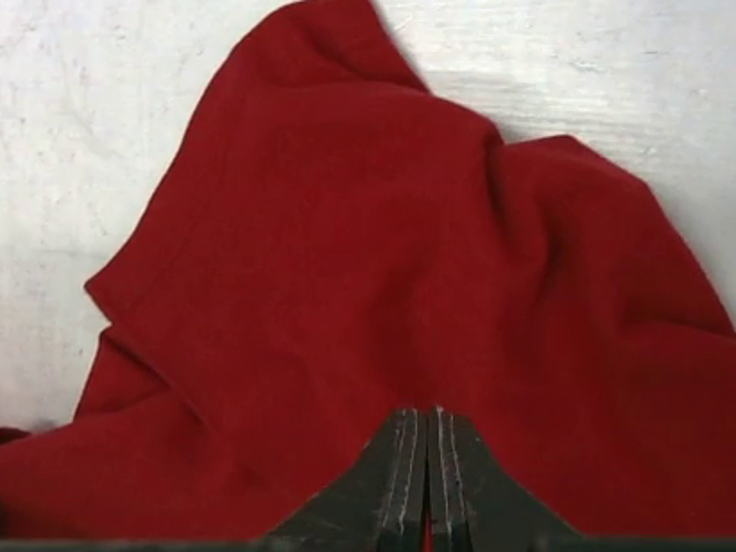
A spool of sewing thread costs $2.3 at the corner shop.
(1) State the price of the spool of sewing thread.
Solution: The spool of sewing thread costs $2.3.
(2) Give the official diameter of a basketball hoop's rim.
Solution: A regulation basketball rim is 18 inches (about 46 cm) in diameter.
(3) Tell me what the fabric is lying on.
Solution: A scuffed white surface.
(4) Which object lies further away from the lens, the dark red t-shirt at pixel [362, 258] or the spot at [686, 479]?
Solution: dark red t-shirt at pixel [362, 258]
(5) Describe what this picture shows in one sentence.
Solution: A crumpled red piece of fabric, possibly a garment, lies on a scuffed white surface, with a dark gripper at the bottom edge.
